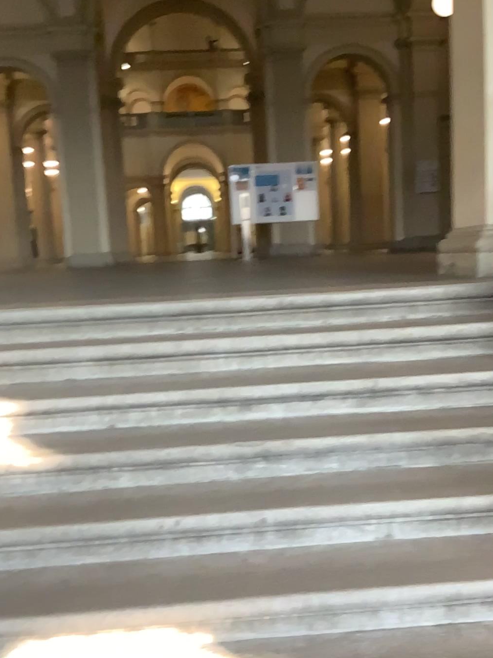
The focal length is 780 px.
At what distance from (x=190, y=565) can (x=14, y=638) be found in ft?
1.75

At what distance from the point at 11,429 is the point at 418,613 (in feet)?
5.33

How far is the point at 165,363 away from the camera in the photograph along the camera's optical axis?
131 inches

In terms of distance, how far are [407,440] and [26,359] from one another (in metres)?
1.60

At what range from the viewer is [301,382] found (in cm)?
318

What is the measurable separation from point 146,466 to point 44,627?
0.69 metres

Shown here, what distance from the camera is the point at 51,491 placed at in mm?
2673

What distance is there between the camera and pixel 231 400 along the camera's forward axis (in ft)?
10.1

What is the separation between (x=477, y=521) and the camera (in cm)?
252

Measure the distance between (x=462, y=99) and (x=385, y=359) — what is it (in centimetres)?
203

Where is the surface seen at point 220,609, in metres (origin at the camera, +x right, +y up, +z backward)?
(-0.07, -0.80, -2.22)

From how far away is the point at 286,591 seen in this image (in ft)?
7.32

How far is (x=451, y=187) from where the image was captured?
4.80 m

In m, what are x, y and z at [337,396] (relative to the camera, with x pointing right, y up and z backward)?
(0.36, -0.27, -3.09)

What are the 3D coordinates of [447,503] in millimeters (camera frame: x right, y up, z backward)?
(669, -578, -2591)

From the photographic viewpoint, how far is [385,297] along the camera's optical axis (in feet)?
11.7

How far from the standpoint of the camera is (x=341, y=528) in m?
2.50

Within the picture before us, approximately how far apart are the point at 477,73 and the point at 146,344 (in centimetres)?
248
